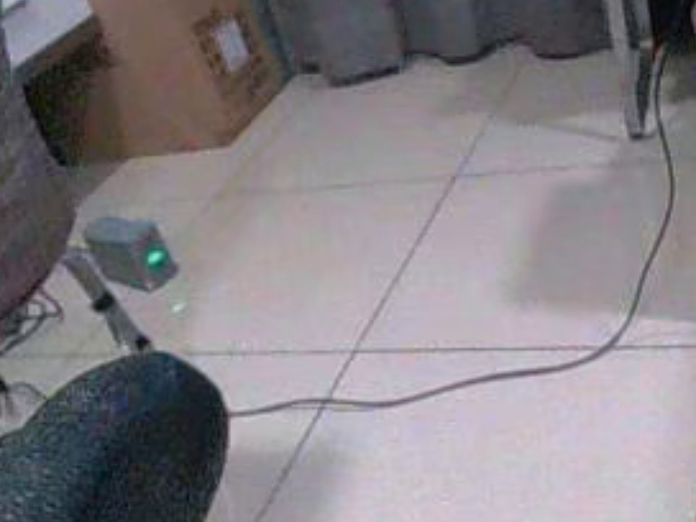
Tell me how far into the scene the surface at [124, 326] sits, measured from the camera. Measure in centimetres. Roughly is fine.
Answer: around 132 cm
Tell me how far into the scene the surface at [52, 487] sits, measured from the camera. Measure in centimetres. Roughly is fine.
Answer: around 7 cm
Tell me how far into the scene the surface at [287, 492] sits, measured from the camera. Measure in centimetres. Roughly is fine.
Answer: around 131 cm
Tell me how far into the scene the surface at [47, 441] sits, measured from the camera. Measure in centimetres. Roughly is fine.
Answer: around 8 cm
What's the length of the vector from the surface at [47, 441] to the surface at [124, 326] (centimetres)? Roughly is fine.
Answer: around 127 cm
